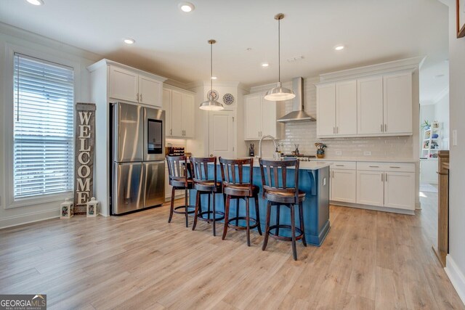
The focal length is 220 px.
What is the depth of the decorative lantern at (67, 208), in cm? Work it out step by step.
Edge pixels: (67, 198), (66, 218)
Actual size ≈ 32.6 cm
Apparent size = √((67 − 66)² + (218 − 198)²) = 20 px
Depth = focal length × actual size / apparent size = 220 × 32.6 / 20 = 358.6 cm
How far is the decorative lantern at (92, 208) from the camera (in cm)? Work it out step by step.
Edge pixels: (93, 196), (92, 217)
Actual size ≈ 34.2 cm
Apparent size = √((93 − 92)² + (217 − 196)²) = 21 px
Depth = focal length × actual size / apparent size = 220 × 34.2 / 21 = 358.3 cm
